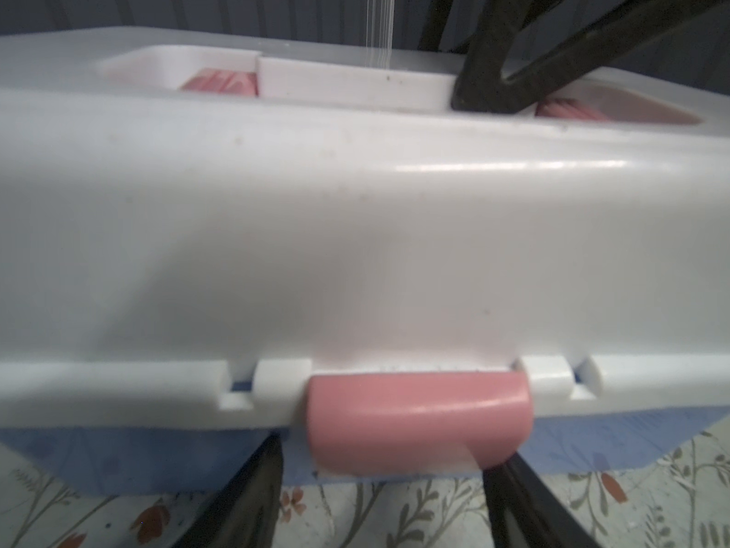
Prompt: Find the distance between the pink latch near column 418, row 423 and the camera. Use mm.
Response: 64 mm

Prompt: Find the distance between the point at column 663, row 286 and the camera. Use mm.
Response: 61 mm

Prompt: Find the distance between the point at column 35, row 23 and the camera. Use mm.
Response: 300 mm

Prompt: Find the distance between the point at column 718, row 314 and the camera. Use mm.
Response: 65 mm

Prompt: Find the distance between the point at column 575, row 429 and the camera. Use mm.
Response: 95 mm

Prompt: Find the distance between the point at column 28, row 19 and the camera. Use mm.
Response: 297 mm

